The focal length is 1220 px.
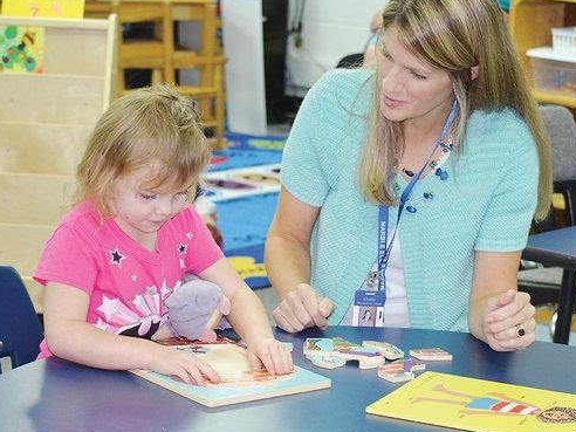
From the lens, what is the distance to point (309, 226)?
236 centimetres

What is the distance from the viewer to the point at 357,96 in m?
2.28

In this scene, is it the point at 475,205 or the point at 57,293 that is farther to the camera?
the point at 475,205

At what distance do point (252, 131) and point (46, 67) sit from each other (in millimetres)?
3998

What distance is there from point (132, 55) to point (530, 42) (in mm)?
2874

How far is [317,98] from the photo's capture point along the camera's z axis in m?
2.31

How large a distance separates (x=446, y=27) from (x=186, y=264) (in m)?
0.60

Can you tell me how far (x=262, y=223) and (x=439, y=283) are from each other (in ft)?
11.0

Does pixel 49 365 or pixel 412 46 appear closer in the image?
pixel 49 365

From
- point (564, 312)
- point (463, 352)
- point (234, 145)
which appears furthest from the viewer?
point (234, 145)

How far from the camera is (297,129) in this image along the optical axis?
7.60 ft

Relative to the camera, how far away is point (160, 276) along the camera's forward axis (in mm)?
1982

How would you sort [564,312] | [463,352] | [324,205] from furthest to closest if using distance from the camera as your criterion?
[564,312]
[324,205]
[463,352]

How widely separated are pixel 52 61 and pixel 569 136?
1.58m

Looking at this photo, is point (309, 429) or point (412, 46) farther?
point (412, 46)

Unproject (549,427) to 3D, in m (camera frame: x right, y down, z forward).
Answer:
(0.34, 0.28, 1.59)

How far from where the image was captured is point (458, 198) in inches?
86.3

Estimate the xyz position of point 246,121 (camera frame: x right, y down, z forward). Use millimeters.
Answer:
(-264, -602, 7754)

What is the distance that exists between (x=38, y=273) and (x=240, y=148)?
547 centimetres

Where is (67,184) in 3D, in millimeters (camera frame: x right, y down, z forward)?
(-665, -95, 3689)

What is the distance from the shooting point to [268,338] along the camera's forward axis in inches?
72.7

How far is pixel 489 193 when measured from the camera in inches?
86.4

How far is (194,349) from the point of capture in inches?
72.7
